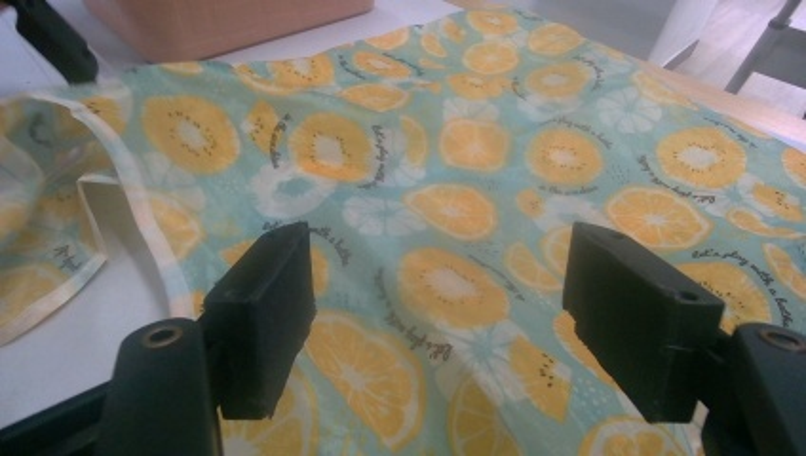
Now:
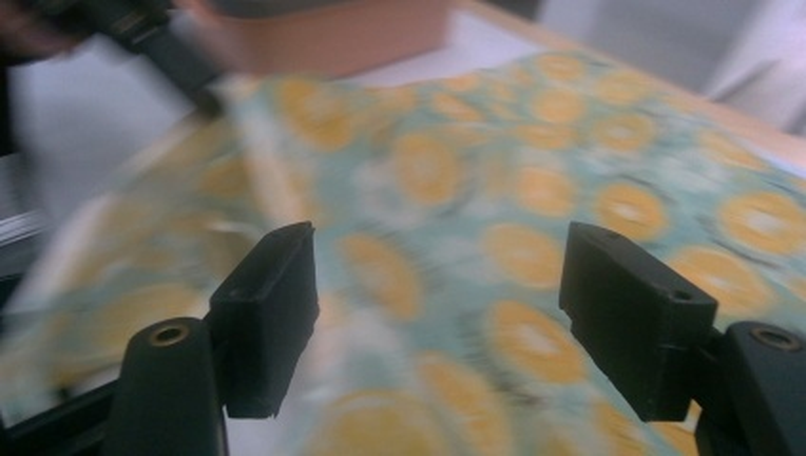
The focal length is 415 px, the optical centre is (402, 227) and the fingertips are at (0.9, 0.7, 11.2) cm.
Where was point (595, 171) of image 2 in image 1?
[531, 119]
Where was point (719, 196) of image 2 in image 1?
[655, 135]
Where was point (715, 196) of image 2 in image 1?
[652, 135]
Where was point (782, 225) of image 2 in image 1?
[718, 159]
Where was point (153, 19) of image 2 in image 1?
out of view
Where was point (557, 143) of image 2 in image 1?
[492, 92]
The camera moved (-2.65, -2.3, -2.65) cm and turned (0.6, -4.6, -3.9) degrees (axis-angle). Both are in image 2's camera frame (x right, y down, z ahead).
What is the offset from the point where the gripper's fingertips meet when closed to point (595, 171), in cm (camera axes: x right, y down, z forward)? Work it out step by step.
Same point in image 1: (531, 119)
Lens distortion: small
Without the rotation = (531, 119) rotated by (-0.6, 4.6, 3.9) degrees = (575, 131)
Parallax in y = 131 - 171 = -40 px
Pixels from centre = 131 - 227 = -96 px
Depth = (focal length · move down - pixels from centre · move ahead) / parallax = (415 · (-2.3) - (-96) · (-2.65)) / (-40) = (-954.5 - 254.4) / (-40) = -1208.9 / (-40) = 30.2 cm
Right of the camera ≈ 14.2 cm
Down from the camera ≈ -4.1 cm
Offset = (right, down, depth) - fingertips = (14.2, -4.1, 30.2) - (0.9, 0.7, 11.2) = (13.3, -4.8, 19.0) cm
Between the fingers? no
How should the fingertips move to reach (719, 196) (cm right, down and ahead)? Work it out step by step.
Same point in image 1: (655, 135)
Lens distortion: small
Without the rotation = (655, 135) rotated by (-0.6, 4.6, 3.9) degrees = (709, 154)
Parallax in y = 154 - 196 = -42 px
Pixels from centre = 154 - 227 = -73 px
Depth = (focal length · move down - pixels from centre · move ahead) / parallax = (415 · (-2.3) - (-73) · (-2.65)) / (-42) = (-954.5 - 193.45) / (-42) = -1147.95 / (-42) = 27.3 cm
Right of the camera ≈ 21.1 cm
Down from the camera ≈ -2.1 cm
Offset = (right, down, depth) - fingertips = (21.1, -2.1, 27.3) - (0.9, 0.7, 11.2) = (20.2, -2.8, 16.1) cm
Between the fingers? no
